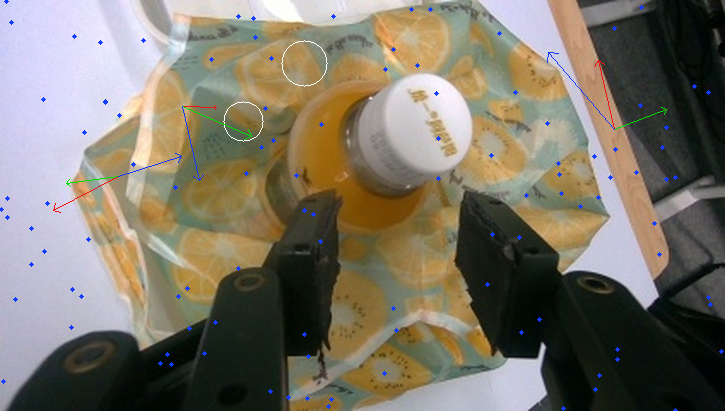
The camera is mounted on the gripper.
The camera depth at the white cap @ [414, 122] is 0.102 metres.
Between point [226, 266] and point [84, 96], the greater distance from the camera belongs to point [84, 96].
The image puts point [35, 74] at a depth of 0.209 metres.
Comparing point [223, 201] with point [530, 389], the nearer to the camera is point [223, 201].
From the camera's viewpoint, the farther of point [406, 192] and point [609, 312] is point [406, 192].
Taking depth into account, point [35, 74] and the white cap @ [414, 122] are 0.232 metres apart.
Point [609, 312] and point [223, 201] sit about 0.213 metres from each other.
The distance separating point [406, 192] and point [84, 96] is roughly 0.207 metres.
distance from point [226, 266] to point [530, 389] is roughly 0.277 metres
